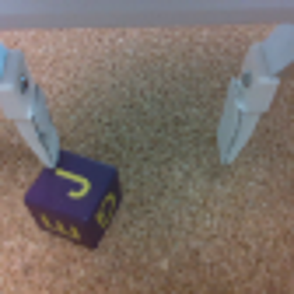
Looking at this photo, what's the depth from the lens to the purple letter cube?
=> approximately 17.8 centimetres
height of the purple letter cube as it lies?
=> approximately 3.5 centimetres
